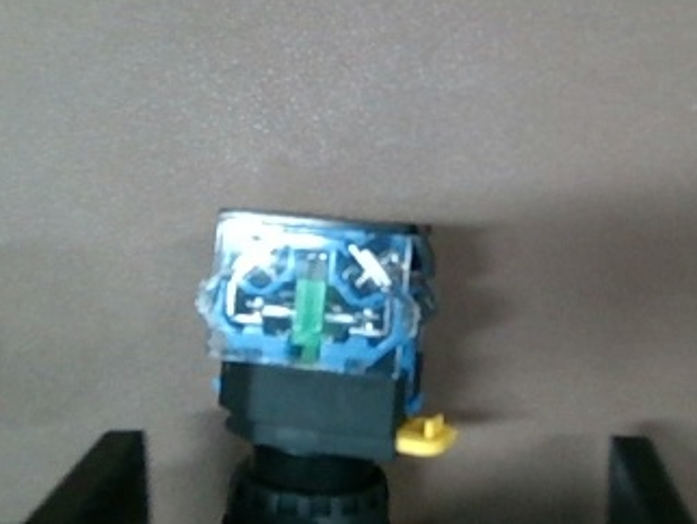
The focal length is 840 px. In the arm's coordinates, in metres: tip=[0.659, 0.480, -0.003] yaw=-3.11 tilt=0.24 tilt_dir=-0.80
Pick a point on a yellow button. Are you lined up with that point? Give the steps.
Yellow button: pixel (308, 464)
Spot straight below the gripper: (385, 457)
Gap right in the picture ≈ -0.007 m
Gap up in the picture ≈ 0.007 m
Picture right, in the arm's axes = (cos(yaw), sin(yaw)) = (cos(-3.11), sin(-3.11)) = (-1.000, -0.032)
Picture up, in the arm's axes = (-sin(yaw), cos(yaw)) = (0.032, -1.000)
Move = gap right × picture right + gap up × picture up = -0.007 × (-1.000, -0.032) + 0.007 × (0.032, -1.000) = (0.007, -0.007) m
New position = tip + move = (0.659, 0.480) + (0.007, -0.007) = (0.666, 0.473) m
Distance to move = √(0.007² + (-0.007)²) = 0.010 m
Lined up (within 0.02 m)? 0.010 < 0.02, so yes
